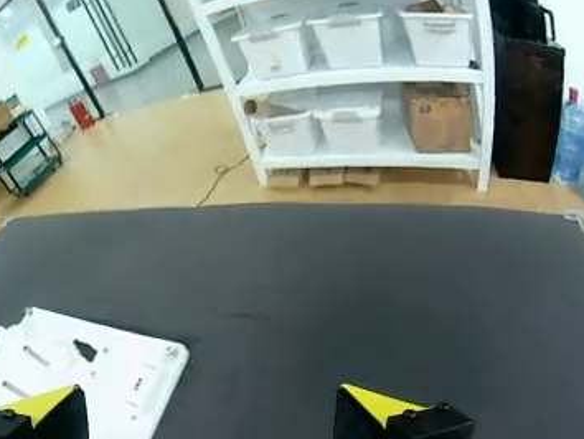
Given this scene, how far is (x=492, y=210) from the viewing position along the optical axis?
0.386 meters

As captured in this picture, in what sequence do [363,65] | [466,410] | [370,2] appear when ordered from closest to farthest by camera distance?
[466,410] < [363,65] < [370,2]

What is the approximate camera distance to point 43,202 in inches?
90.47

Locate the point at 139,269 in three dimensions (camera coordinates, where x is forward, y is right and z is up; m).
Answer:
(0.431, -0.202, -0.065)

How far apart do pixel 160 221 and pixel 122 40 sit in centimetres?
345.7

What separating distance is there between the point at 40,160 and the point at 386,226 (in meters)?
3.486

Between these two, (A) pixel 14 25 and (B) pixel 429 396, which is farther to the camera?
(A) pixel 14 25

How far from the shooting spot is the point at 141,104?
350.4 cm

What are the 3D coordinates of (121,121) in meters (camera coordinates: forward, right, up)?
(3.235, -1.712, 1.083)

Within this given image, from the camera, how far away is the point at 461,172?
1.559m

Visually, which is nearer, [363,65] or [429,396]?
[429,396]

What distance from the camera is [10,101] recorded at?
9.367 ft

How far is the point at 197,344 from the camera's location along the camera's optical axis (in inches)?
12.80

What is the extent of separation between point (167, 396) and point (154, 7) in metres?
3.510

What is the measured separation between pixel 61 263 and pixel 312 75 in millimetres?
1187

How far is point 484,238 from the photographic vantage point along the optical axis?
35.7 centimetres

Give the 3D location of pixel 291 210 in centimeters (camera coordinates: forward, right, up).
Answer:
(45.8, -0.1, 1.2)

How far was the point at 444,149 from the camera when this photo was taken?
1445 mm

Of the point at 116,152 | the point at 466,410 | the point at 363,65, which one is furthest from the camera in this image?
the point at 116,152

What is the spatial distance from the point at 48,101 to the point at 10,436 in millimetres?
4773

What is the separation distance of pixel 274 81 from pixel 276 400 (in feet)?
4.465

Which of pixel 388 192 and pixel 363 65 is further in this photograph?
pixel 388 192

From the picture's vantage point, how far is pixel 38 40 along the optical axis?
9.541 feet
